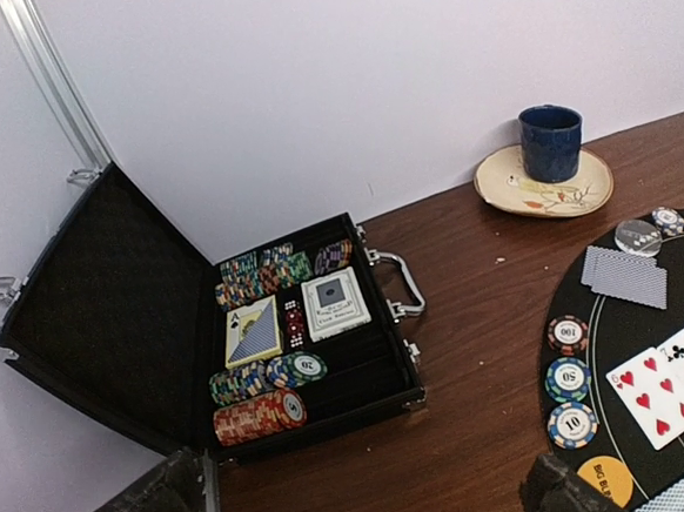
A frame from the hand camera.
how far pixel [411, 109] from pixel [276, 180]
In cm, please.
20.4
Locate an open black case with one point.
[101, 302]
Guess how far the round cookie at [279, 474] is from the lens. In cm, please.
No round cookie visible.
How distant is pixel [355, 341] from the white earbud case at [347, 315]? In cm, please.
Can't see any white earbud case.
